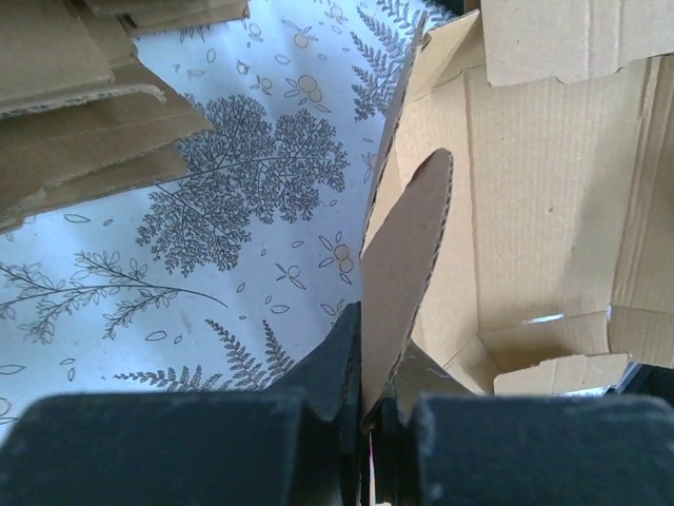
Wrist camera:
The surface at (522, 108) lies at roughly 21 centimeters from the camera.
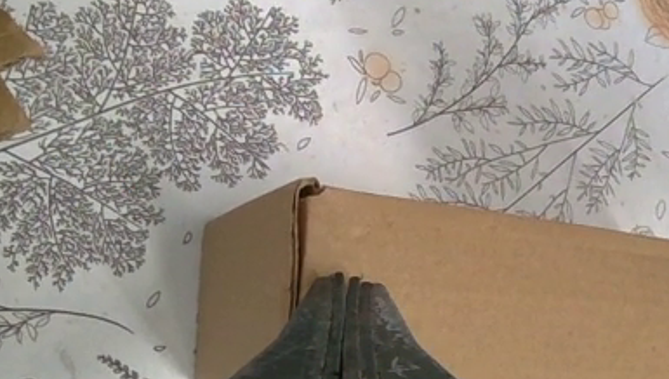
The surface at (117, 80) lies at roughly 24 centimeters from the camera.
